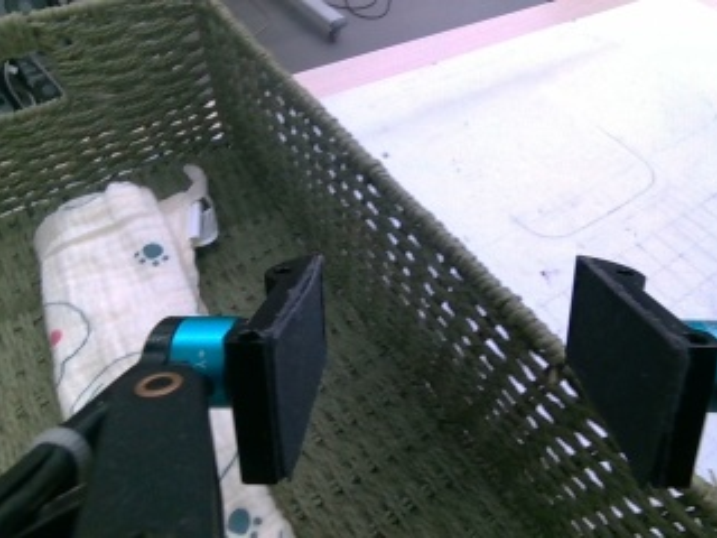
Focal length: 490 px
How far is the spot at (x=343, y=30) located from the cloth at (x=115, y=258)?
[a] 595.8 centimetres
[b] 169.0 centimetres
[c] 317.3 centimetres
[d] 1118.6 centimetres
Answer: b
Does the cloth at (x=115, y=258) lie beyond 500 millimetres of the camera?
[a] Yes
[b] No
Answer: b
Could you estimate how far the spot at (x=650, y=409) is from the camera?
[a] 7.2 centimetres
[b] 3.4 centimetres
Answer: a
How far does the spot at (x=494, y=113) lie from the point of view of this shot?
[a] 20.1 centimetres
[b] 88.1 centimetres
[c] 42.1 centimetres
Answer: c
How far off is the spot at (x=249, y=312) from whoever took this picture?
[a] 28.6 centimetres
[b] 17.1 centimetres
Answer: a
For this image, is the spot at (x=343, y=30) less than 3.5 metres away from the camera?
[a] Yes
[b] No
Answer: a
